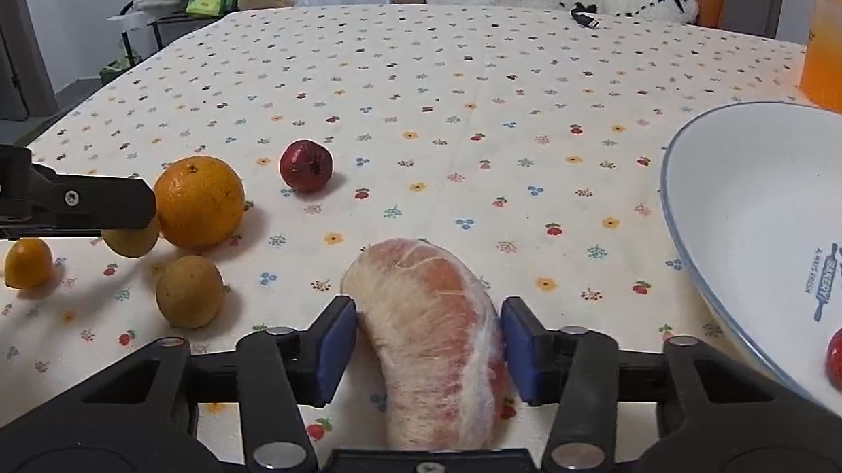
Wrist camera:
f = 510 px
If the picture were flipped upside down, would the small red fruit at (x=305, y=164) be below the peeled pink pomelo segment?
yes
Which direction, left or right, would you tug the round white plate at (x=777, y=197) to get it nearer the middle of the image?
left
Which vertical edge of the picture, right or left, is furthest from the round white plate at (x=777, y=197)?
left
If the camera's far clipping plane were pulled steadily inward, which of the peeled pink pomelo segment or the small red fruit at (x=305, y=164) would get clipped first?
the small red fruit
